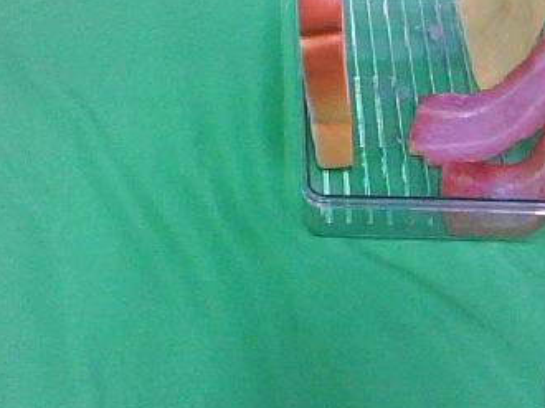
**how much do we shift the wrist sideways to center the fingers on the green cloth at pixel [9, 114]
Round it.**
left: 0.12 metres

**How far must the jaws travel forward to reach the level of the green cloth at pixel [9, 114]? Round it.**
0.34 metres

